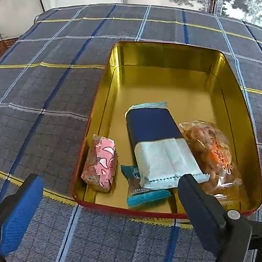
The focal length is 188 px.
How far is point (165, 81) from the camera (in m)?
0.276
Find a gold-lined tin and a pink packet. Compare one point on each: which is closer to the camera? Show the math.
Gold-lined tin: pixel (167, 61), depth ≈ 28.0 cm
Pink packet: pixel (100, 163), depth ≈ 17.6 cm
Compare the depths: 17.6 < 28.0
Closer to the camera: pink packet
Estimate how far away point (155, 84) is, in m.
0.274
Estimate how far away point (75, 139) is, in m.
0.234
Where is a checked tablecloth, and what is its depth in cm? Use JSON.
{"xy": [38, 88], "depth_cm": 30.1}
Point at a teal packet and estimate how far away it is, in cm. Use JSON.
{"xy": [143, 190], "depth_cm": 16.1}
